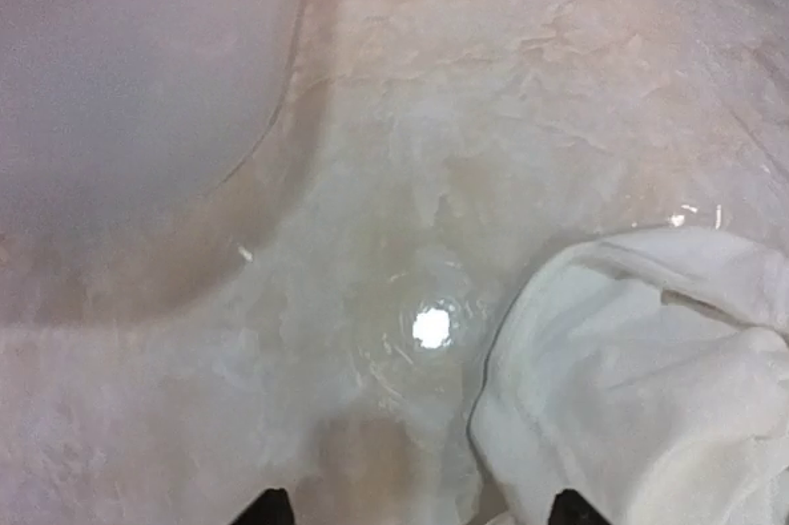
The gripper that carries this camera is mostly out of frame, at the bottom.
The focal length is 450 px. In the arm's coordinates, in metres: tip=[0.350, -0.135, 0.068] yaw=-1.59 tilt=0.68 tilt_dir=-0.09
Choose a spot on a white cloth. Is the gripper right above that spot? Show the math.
White cloth: pixel (669, 363)
Spot straight below the gripper: (410, 469)
Gap right in the picture ≈ 0.096 m
Gap up in the picture ≈ 0.036 m
Picture right, in the arm's axes = (cos(yaw), sin(yaw)) = (cos(-1.59), sin(-1.59)) = (-0.019, -1.000)
Picture up, in the arm's axes = (-sin(yaw), cos(yaw)) = (1.000, -0.019)
Move = gap right × picture right + gap up × picture up = 0.096 × (-0.019, -1.000) + 0.036 × (1.000, -0.019) = (0.034, -0.097) m
New position = tip + move = (0.350, -0.135) + (0.034, -0.097) = (0.384, -0.232) m
Length of the move = √(0.034² + (-0.097)²) = 0.103 m
Lined up (within 0.02 m)? 0.103 ≥ 0.02, so no
